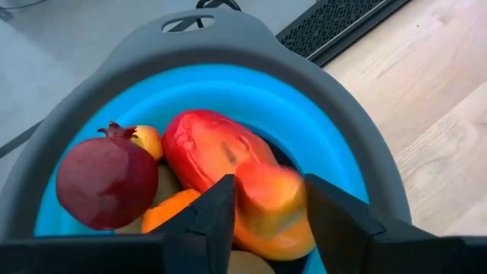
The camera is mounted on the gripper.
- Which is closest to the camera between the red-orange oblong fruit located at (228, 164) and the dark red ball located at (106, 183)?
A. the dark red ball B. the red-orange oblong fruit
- A
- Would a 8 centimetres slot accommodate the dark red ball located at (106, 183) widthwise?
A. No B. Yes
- B
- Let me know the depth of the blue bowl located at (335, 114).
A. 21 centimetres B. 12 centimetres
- B
